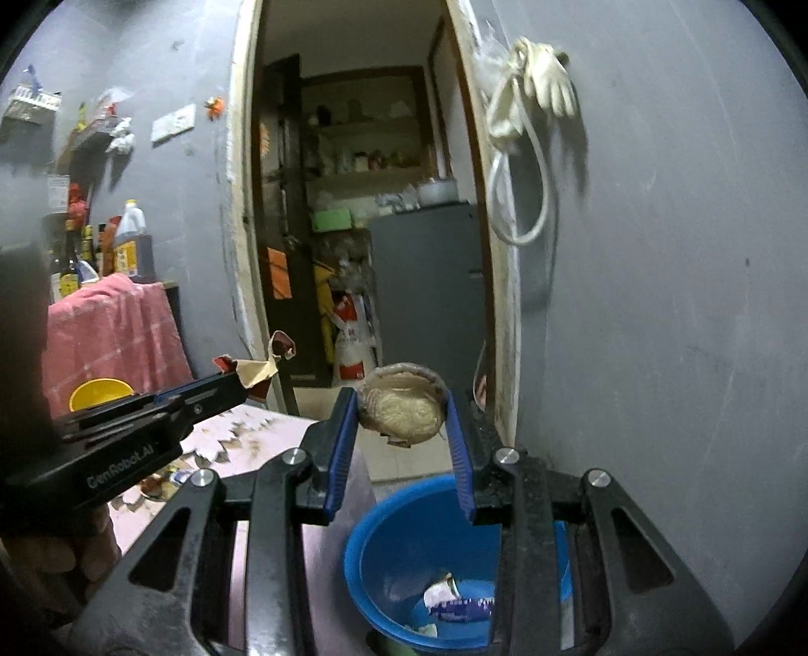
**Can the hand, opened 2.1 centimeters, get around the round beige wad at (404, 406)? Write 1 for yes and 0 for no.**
0

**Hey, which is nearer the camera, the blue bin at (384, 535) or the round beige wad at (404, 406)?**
In this photo, of the blue bin at (384, 535) and the round beige wad at (404, 406), the one closer to the camera is the round beige wad.

